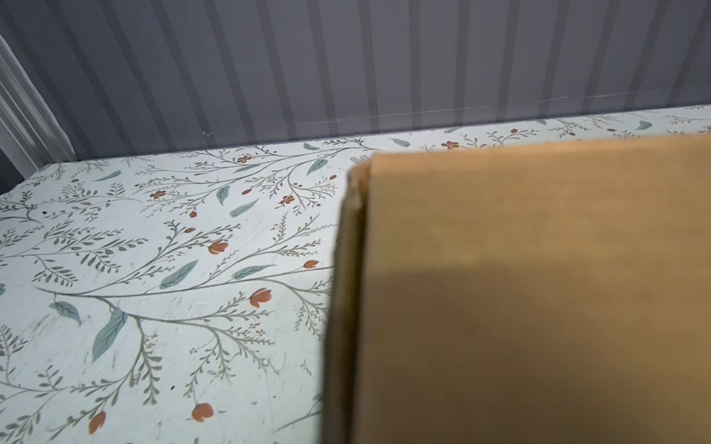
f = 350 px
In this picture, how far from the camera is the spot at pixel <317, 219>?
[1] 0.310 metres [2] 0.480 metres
1
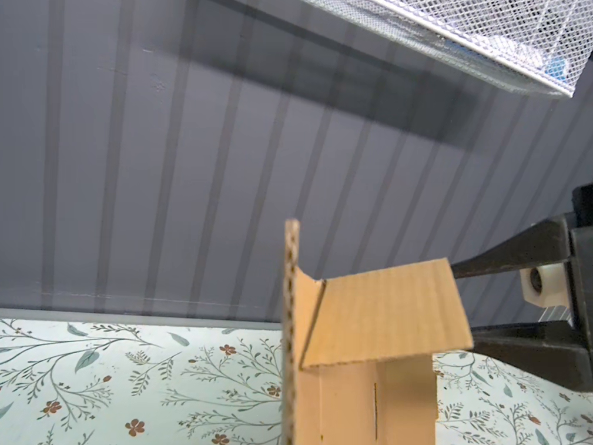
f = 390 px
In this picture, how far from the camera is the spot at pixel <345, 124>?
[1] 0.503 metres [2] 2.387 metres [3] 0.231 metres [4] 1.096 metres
1
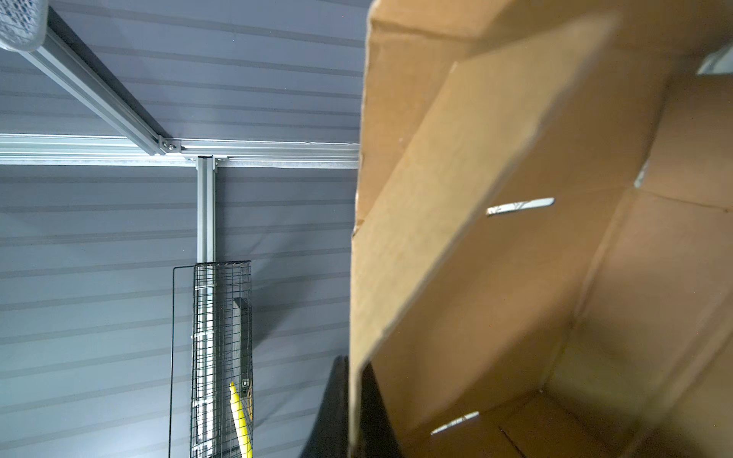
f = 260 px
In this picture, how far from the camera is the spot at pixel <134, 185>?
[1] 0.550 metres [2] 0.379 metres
1
